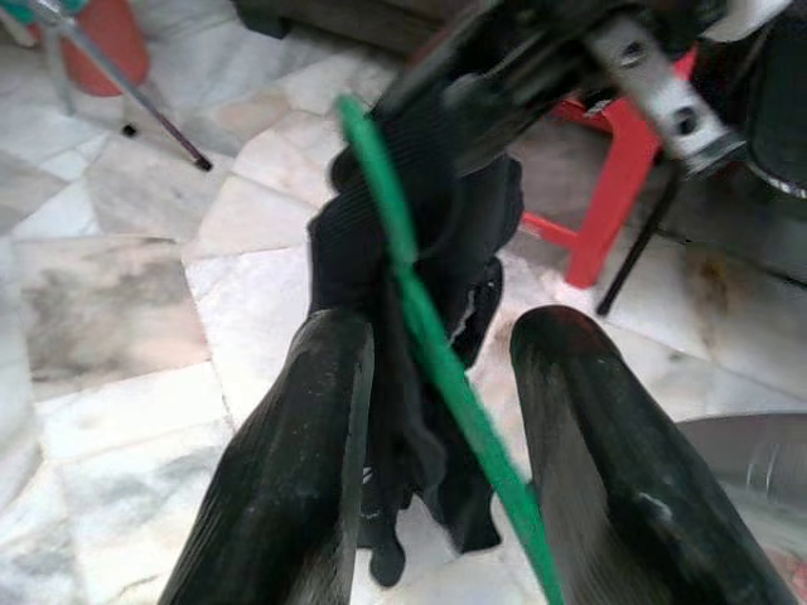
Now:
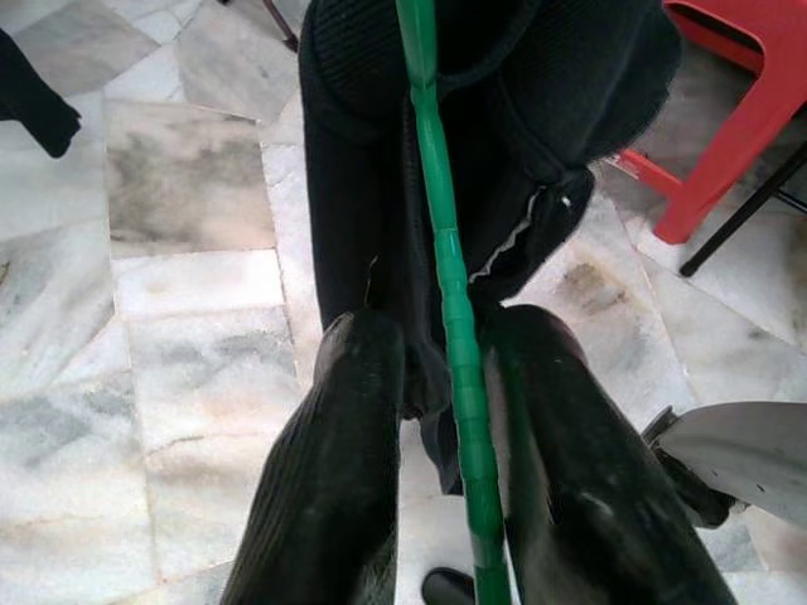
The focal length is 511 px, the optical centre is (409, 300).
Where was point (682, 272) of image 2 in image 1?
[599, 313]
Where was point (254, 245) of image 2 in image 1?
[187, 360]
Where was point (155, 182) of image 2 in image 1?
[76, 315]
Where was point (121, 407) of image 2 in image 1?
[59, 564]
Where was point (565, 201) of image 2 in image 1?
moved
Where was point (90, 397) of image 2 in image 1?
[20, 560]
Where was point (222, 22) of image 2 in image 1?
[130, 153]
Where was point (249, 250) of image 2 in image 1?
[182, 366]
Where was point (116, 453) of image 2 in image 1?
out of view
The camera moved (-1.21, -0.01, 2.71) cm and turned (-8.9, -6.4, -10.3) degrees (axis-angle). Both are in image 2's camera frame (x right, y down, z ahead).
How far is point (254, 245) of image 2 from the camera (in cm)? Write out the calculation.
Match in image 1: (187, 360)
Lens distortion: small
Corrected for the turn = (187, 360) rotated by (8.9, 6.4, 10.3) degrees = (252, 246)
Parallax in x = 252 - 254 = -2 px, too small to triangulate
Estimated depth: about 92.0 cm
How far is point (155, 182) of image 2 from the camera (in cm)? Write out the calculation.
Match in image 1: (76, 315)
Lens distortion: small
Corrected for the turn = (76, 315) rotated by (8.9, 6.4, 10.3) degrees = (157, 185)
Parallax in y = 185 - 182 = 3 px, too small to triangulate
Estimated depth: about 96.3 cm
